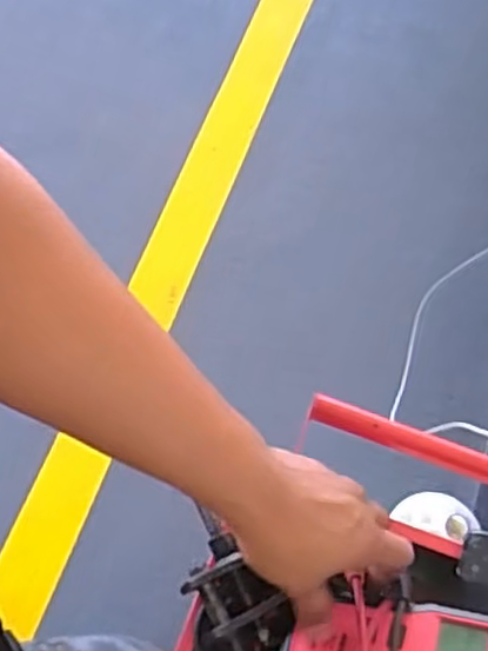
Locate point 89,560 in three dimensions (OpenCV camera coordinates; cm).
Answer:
(-23.9, 36.6, 127.4)

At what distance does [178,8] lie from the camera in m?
1.74

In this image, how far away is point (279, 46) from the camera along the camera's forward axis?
171.7cm

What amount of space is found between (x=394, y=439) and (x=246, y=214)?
1.04 metres

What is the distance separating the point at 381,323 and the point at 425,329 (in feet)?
0.26

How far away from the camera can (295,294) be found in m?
1.49

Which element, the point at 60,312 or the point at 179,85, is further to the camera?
the point at 179,85

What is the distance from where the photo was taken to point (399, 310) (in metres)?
1.41

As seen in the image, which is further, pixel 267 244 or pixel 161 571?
pixel 267 244

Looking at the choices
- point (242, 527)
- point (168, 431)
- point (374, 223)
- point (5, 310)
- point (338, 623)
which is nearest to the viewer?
point (5, 310)

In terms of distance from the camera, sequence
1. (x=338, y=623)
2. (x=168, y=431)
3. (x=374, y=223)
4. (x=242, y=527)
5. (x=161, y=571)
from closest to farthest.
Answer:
1. (x=168, y=431)
2. (x=242, y=527)
3. (x=338, y=623)
4. (x=161, y=571)
5. (x=374, y=223)

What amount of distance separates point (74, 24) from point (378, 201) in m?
0.80

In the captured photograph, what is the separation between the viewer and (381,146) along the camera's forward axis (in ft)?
5.34

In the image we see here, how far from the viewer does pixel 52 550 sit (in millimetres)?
1269

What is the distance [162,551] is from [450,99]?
3.496 feet

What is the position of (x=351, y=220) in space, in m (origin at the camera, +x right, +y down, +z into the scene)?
(0.208, -0.203, 1.548)

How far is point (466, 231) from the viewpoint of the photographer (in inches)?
57.24

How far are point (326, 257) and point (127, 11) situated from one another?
2.392 feet

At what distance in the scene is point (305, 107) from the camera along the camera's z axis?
169.3 cm

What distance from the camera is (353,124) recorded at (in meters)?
1.66

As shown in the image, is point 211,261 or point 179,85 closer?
point 211,261

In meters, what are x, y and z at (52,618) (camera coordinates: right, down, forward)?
(-0.288, 0.442, 1.237)

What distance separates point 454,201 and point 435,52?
39.0 cm
